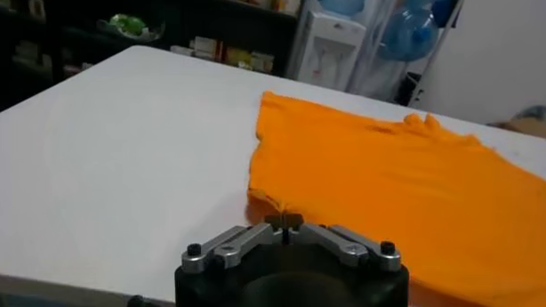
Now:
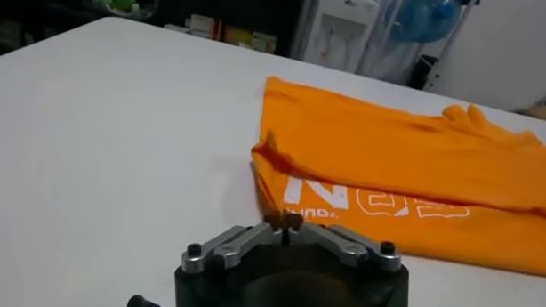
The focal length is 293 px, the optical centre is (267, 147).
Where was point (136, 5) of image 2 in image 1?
[146, 29]
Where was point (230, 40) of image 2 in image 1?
[231, 60]
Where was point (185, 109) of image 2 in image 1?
[201, 116]
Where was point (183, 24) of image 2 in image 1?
[188, 45]
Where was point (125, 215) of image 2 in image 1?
[169, 179]
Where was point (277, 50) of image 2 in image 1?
[274, 68]
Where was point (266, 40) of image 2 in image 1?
[264, 59]
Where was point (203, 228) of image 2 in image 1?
[218, 187]
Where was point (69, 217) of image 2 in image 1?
[136, 178]
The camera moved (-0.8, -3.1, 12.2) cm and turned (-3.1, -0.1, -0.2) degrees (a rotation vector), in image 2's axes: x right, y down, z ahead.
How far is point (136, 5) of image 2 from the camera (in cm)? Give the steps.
In image 1: (146, 29)
Lens distortion: small
Without the rotation = (146, 29) rotated by (3.1, 0.1, 0.2) degrees = (144, 10)
Parallax in x = 144 − 136 = 8 px, too small to triangulate
Depth ≈ 153.6 cm
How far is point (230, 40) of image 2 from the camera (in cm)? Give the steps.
In image 1: (231, 60)
Lens distortion: small
Without the rotation = (231, 60) rotated by (3.1, 0.1, 0.2) degrees = (231, 42)
Parallax in y = 42 − 40 = 2 px, too small to triangulate
Depth ≈ 177.0 cm
